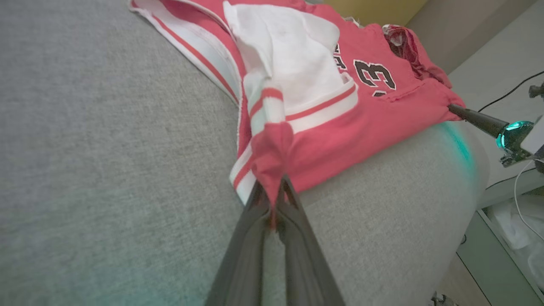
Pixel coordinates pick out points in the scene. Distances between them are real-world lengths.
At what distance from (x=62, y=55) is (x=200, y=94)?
0.228 ft

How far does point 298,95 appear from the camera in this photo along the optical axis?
0.410 feet

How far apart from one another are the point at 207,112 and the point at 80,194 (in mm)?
71

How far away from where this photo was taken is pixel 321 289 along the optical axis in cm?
5.3

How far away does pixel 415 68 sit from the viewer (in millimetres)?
400

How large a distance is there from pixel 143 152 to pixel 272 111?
62 mm

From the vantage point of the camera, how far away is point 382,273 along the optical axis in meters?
0.13

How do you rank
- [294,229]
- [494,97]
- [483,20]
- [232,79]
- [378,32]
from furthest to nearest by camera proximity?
[494,97], [483,20], [378,32], [232,79], [294,229]

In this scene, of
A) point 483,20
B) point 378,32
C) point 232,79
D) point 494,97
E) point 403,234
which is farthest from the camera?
point 494,97

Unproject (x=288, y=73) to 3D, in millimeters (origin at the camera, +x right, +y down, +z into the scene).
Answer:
(10, -52, 122)

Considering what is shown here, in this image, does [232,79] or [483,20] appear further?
[483,20]

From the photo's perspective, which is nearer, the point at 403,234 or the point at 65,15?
the point at 65,15

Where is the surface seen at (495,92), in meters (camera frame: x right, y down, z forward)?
(0.900, -0.282, 0.786)

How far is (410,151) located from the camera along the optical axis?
8.65 inches

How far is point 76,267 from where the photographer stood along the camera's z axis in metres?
0.07

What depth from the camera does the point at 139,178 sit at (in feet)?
0.29

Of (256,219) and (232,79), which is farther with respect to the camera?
(232,79)

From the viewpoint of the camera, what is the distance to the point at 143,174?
0.297 ft

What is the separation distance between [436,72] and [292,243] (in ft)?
1.74

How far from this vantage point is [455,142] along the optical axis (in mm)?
321

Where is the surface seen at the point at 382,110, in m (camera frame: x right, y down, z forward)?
(0.101, -0.047, 0.188)

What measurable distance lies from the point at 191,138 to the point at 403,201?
0.17 metres

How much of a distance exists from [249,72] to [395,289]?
0.16 meters
